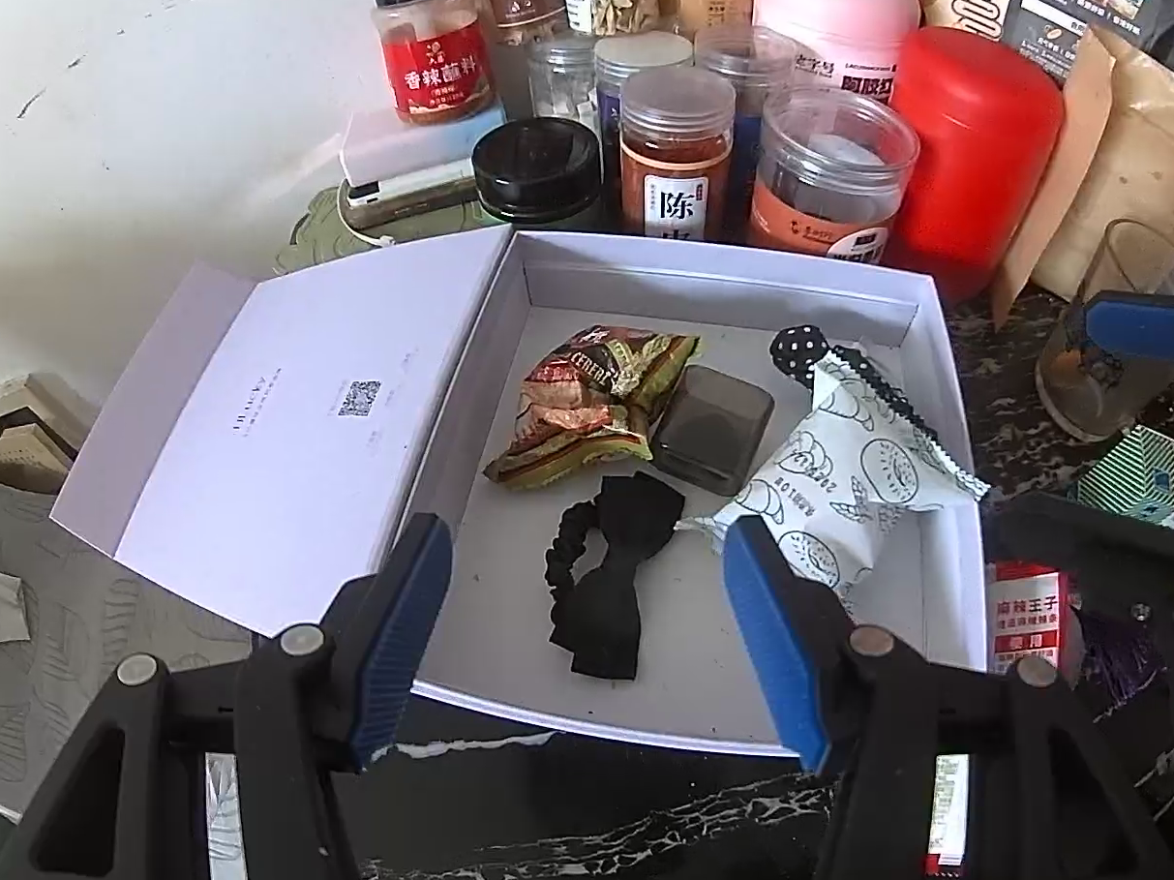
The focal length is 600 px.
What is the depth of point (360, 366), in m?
0.273
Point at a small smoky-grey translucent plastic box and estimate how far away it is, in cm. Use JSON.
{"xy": [709, 425], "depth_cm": 25.5}
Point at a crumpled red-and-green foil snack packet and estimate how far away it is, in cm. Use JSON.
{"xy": [587, 405], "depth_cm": 25.7}
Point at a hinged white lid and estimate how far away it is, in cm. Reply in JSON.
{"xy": [277, 436], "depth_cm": 26.5}
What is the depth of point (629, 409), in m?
0.254
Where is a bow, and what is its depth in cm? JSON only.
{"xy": [607, 580], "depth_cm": 23.3}
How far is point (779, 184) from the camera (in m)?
0.283
